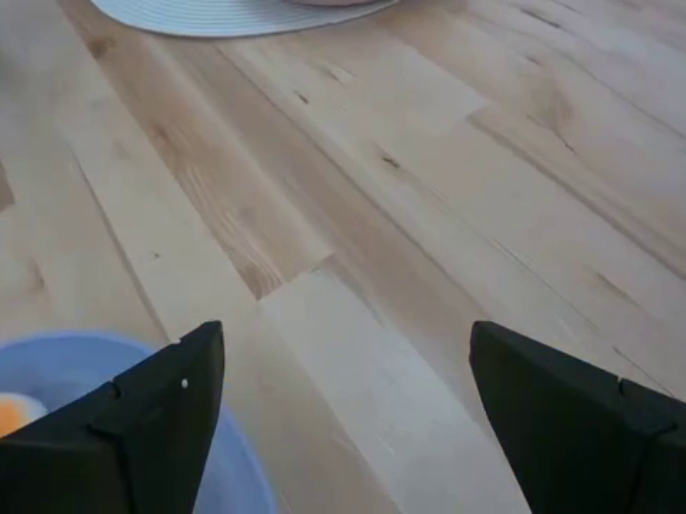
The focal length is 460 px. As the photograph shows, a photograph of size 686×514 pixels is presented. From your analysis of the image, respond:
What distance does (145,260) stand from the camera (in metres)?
0.23

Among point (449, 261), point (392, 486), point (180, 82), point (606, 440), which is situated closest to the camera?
point (606, 440)

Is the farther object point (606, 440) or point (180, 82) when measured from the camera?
point (180, 82)

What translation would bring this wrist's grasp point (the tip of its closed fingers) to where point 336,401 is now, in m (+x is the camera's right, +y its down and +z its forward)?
(-0.004, 0.040, 0.082)

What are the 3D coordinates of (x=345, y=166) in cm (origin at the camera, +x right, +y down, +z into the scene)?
(0.1, -5.0, 25.8)

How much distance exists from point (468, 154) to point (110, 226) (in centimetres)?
19.9

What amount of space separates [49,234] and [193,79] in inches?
5.50

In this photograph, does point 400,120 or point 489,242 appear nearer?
point 489,242

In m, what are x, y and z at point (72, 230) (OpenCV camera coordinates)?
(-0.152, -0.015, 0.248)

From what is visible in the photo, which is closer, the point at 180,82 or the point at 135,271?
the point at 135,271

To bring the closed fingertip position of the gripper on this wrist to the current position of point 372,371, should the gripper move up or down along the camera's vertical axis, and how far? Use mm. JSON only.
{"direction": "down", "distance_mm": 29}

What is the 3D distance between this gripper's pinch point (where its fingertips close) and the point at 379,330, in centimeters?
9.9

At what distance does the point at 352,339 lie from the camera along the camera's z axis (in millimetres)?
206

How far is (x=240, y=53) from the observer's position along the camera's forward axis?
12.57 inches

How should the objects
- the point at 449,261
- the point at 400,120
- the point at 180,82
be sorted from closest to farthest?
the point at 449,261
the point at 400,120
the point at 180,82

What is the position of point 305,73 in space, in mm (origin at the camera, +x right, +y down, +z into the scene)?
(-25, -120, 303)

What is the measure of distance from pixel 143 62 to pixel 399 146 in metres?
0.20

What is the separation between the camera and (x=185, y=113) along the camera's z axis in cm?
29.1

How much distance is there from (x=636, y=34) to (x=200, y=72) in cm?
27.6

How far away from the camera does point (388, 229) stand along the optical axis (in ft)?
0.77

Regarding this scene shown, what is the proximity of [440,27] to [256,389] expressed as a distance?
0.26m

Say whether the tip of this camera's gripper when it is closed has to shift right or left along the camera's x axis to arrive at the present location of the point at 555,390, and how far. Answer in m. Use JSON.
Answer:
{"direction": "right", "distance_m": 0.034}

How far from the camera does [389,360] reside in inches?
7.87

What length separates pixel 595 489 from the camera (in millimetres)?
72

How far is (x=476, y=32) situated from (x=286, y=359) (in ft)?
0.81

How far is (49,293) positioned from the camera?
0.745 ft

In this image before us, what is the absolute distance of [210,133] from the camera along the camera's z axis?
280 millimetres
